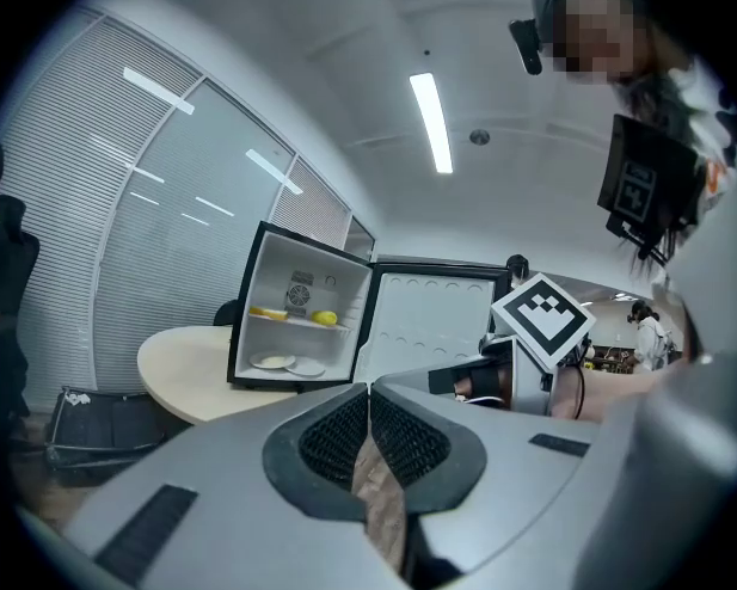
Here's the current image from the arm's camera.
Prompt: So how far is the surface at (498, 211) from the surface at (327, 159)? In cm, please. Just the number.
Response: 267

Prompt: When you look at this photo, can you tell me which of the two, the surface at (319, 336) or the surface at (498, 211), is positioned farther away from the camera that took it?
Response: surface at (498, 211)

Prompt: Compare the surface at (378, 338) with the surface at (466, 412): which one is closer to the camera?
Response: surface at (466, 412)

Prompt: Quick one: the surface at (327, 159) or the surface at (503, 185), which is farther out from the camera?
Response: surface at (503, 185)

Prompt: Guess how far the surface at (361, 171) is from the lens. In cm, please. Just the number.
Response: 252

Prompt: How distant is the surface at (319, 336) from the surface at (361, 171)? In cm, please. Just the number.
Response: 279

